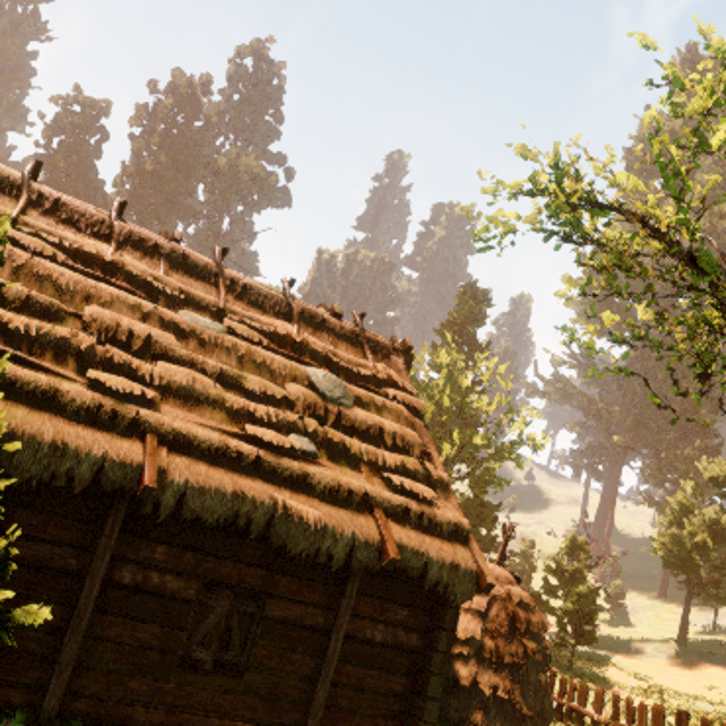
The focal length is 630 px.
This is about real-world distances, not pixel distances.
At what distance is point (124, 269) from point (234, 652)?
6.75m

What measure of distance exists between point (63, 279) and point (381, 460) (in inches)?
248

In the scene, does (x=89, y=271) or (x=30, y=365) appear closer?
(x=30, y=365)

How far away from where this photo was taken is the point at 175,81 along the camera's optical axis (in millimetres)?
68627

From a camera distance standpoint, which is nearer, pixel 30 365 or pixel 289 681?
pixel 30 365

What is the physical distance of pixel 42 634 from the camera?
24.8ft

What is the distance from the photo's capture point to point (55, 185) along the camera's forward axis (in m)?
59.8

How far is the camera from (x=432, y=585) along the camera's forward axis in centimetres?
1100

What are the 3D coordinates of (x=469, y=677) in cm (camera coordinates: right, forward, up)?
(193, 1216, -595)

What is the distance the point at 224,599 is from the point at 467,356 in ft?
143

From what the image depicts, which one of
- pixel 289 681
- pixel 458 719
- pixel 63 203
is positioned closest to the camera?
pixel 289 681

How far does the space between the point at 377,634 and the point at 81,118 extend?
2687 inches

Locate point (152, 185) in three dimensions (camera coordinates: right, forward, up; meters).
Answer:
(-23.19, 66.17, 19.37)

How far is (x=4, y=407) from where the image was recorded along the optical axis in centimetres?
732

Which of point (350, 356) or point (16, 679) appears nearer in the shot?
point (16, 679)

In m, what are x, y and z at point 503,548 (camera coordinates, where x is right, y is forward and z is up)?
(2.91, 14.13, -4.02)

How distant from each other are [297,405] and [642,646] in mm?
37501

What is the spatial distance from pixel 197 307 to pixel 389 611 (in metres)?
6.41

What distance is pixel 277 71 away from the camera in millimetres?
79751

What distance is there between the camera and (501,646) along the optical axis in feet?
41.1

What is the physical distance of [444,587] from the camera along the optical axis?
34.9ft

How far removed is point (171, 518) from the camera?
857 cm

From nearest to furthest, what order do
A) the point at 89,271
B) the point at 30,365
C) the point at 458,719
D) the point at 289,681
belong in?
the point at 30,365 → the point at 289,681 → the point at 89,271 → the point at 458,719
